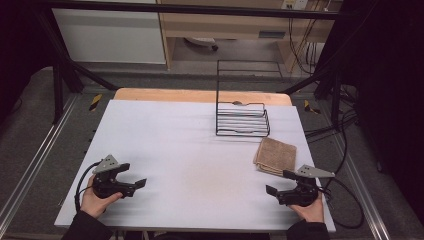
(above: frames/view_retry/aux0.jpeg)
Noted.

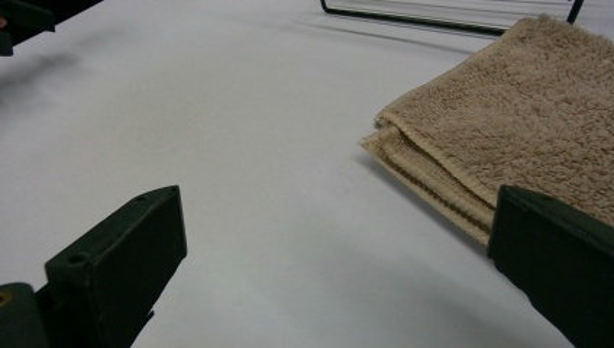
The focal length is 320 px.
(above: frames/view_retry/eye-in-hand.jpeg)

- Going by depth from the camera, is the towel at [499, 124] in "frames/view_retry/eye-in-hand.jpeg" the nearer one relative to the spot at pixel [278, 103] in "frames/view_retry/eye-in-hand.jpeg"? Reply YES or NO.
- YES
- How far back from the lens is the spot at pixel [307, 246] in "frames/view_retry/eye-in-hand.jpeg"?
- approx. 15.5 centimetres
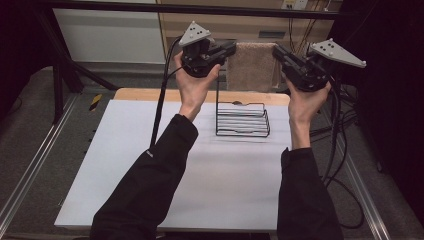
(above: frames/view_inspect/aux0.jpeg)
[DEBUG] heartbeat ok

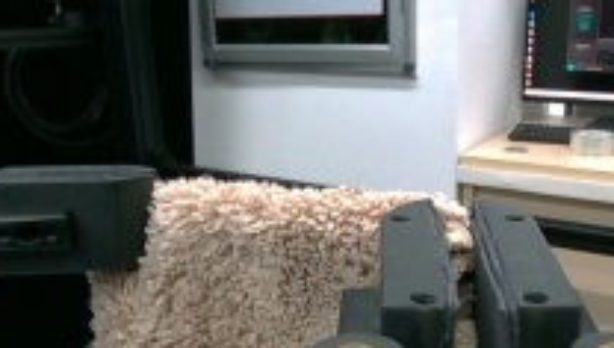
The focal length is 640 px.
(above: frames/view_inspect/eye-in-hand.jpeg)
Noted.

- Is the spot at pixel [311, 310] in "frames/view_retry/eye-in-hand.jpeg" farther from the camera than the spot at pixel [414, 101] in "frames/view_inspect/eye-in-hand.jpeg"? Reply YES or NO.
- NO
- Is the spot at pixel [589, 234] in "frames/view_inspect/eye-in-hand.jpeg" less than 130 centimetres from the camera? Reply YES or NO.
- YES
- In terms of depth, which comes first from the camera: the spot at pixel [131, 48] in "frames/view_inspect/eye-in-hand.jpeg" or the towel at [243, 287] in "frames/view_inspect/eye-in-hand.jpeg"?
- the towel at [243, 287] in "frames/view_inspect/eye-in-hand.jpeg"
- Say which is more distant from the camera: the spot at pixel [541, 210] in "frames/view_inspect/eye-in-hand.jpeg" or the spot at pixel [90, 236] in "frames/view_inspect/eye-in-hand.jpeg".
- the spot at pixel [541, 210] in "frames/view_inspect/eye-in-hand.jpeg"
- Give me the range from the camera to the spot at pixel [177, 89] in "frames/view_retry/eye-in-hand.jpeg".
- approx. 28.6 centimetres
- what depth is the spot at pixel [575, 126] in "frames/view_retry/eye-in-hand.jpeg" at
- approx. 14.4 centimetres
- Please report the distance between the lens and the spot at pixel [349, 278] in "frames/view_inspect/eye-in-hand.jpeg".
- approx. 13.8 centimetres
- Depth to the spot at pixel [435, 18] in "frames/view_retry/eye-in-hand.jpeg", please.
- approx. 25.7 centimetres
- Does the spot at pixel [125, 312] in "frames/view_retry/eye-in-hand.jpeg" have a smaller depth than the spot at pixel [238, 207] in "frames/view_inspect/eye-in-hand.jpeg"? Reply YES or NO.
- YES
